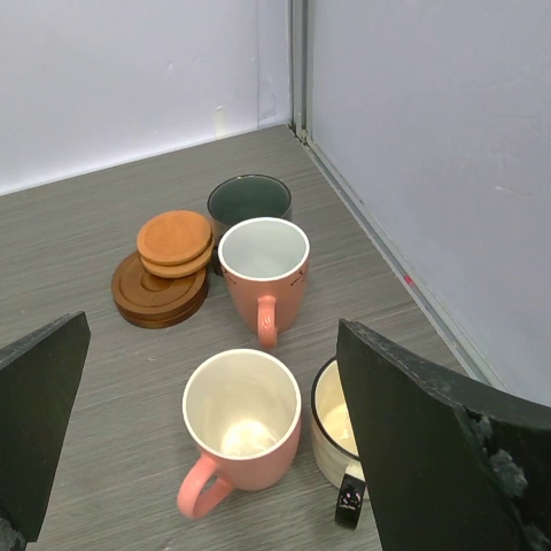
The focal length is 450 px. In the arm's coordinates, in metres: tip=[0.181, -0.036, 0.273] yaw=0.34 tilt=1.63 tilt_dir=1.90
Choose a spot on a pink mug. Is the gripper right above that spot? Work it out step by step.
Pink mug: pixel (242, 395)
Spot straight below the gripper: (268, 536)
Error right in the picture: about -0.010 m
Error up in the picture: about 0.087 m
Picture right, in the arm's axes = (cos(yaw), sin(yaw)) = (cos(0.34), sin(0.34)) = (0.943, 0.333)
Picture up, in the arm's axes = (-sin(yaw), cos(yaw)) = (-0.333, 0.943)
Move = error right * picture right + error up * picture up = -0.010 * (0.943, 0.333) + 0.087 * (-0.333, 0.943) = (-0.038, 0.079) m
New position = tip + move = (0.181, -0.036) + (-0.038, 0.079) = (0.143, 0.043) m
Length of the move = sqrt((-0.038)^2 + 0.079^2) = 0.088 m
Lined up (within 0.02 m)? 0.088 >= 0.02, so no
